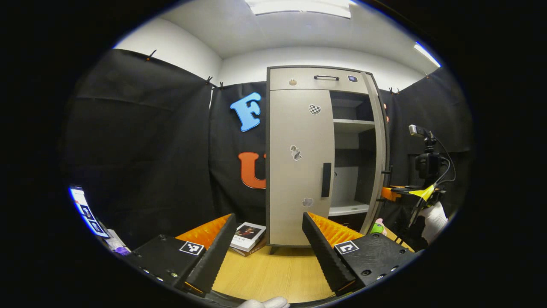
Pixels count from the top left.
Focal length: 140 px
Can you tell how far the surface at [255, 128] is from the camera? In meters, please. 1.013
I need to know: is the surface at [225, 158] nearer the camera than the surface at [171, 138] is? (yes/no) No
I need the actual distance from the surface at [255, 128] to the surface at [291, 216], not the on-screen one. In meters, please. 0.747
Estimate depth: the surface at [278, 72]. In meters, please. 0.528
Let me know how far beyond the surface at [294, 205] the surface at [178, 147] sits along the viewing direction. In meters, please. 0.219
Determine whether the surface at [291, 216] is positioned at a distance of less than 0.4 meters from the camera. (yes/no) No
